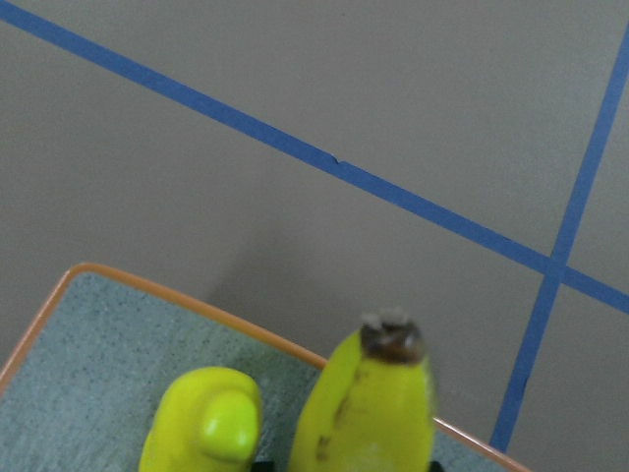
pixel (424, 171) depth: 25.1 centimetres
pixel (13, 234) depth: 21.9 centimetres
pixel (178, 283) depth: 22.6 centimetres
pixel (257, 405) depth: 14.7 centimetres
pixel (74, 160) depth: 22.7 centimetres
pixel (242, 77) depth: 24.5 centimetres
